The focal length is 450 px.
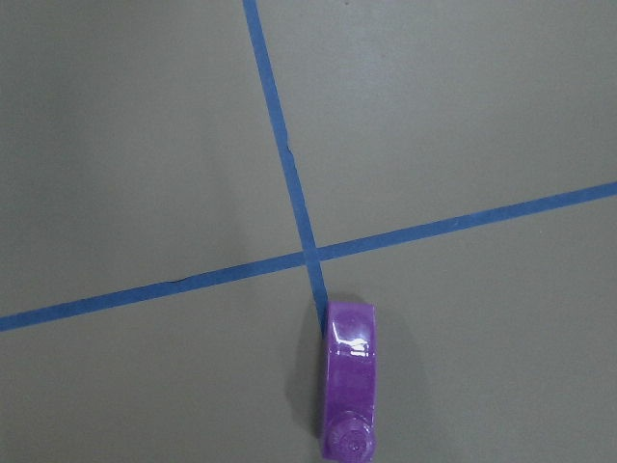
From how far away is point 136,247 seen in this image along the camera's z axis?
31.9 centimetres

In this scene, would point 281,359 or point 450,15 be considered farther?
point 450,15

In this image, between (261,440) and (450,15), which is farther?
(450,15)

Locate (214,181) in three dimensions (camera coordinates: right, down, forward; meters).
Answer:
(-0.069, -0.038, 0.327)

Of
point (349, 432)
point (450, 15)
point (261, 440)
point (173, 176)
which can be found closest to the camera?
point (349, 432)

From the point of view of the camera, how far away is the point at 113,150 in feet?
1.074

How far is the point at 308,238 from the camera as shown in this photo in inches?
12.75

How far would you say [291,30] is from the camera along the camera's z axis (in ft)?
1.127

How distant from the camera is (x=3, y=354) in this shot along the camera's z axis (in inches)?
12.11

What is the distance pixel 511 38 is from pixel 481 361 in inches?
9.74

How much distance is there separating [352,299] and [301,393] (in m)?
0.074

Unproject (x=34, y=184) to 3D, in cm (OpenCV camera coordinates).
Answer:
(-19.8, -3.6, 32.2)

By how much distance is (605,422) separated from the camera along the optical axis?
0.314 meters

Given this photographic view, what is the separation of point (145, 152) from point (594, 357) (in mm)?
356

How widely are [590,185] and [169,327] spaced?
12.83 inches

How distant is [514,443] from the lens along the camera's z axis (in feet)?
1.018

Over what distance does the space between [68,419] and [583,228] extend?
390 mm

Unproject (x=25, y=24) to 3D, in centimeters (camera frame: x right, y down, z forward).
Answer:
(-21.4, -15.9, 33.7)

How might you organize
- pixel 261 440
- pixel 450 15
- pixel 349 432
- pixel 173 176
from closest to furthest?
1. pixel 349 432
2. pixel 261 440
3. pixel 173 176
4. pixel 450 15

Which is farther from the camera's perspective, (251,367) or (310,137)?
(310,137)

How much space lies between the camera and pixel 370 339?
0.940 ft

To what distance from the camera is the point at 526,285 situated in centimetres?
32.5

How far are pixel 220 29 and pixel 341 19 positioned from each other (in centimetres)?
9.3
